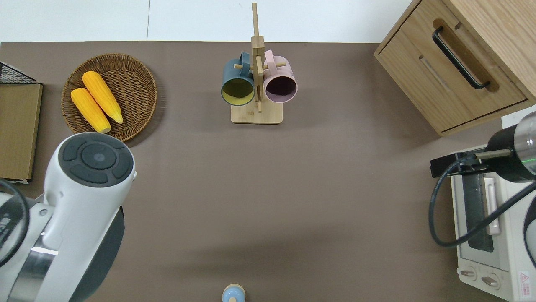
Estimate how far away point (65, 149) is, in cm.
28.2
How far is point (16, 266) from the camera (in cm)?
25.0
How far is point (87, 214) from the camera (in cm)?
28.0
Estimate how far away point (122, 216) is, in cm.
33.0
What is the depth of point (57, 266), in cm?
26.4
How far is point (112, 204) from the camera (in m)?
0.303
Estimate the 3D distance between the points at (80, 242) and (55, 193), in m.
0.057
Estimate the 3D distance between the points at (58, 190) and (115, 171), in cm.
5.1
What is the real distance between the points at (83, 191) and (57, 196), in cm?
2.7
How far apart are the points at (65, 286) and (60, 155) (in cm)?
12.1
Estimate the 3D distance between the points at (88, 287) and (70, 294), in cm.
1.5
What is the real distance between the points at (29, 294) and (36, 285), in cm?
1.0
